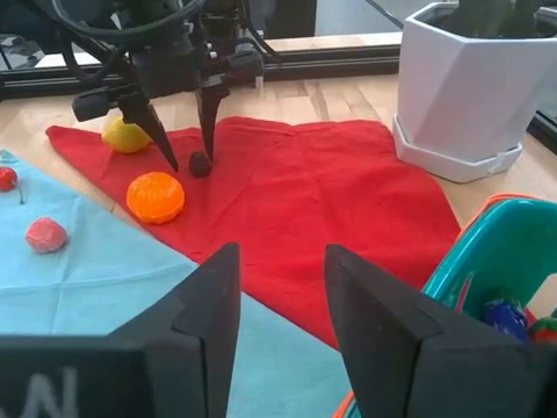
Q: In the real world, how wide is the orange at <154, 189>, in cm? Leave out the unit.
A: 5.3
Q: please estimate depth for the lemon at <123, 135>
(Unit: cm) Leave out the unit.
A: 42.6
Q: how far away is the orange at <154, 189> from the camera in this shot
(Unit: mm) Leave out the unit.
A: 348
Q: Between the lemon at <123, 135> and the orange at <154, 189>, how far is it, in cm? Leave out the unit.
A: 11.5
